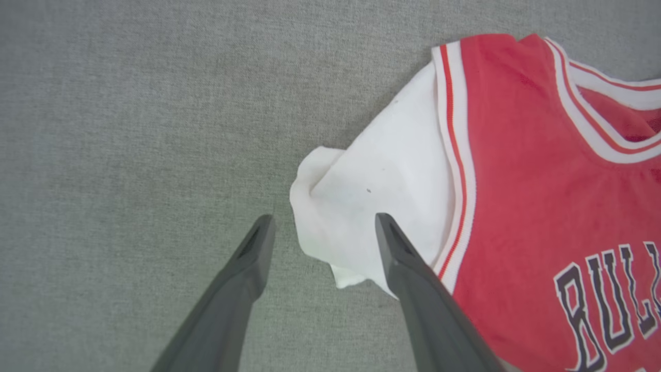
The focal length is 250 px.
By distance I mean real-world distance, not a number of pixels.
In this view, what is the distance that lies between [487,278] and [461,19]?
158mm

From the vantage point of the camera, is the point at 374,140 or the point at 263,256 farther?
the point at 374,140

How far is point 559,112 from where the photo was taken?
0.149 meters

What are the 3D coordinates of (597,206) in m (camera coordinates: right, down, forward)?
(0.172, 0.019, 0.154)

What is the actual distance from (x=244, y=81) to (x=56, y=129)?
10.3cm

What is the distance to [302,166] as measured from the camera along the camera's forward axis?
14.0 cm

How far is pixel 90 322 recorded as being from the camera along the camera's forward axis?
13.6 cm

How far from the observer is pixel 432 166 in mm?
141

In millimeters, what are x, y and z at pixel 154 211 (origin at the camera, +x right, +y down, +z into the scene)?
(-97, 19, 137)

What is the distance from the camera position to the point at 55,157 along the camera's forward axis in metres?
0.127

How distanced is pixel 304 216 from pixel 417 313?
81mm

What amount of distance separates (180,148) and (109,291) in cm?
9.2

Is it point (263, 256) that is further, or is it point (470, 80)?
point (470, 80)

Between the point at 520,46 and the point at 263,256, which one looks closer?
the point at 263,256

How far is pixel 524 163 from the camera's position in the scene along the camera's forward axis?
0.488ft

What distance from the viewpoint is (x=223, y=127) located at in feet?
0.461

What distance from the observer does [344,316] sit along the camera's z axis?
0.491 ft

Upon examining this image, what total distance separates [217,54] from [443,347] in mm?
161

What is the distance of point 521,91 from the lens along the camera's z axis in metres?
0.147

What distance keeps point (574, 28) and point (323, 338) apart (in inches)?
10.36

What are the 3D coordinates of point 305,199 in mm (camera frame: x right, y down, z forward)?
(-13, 12, 136)
